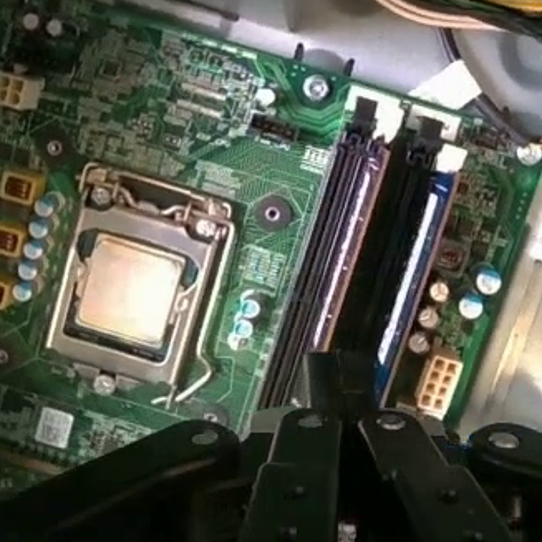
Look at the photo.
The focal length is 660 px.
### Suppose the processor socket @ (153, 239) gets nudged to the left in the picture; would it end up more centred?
No

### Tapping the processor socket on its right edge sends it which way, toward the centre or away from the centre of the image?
Away from the centre

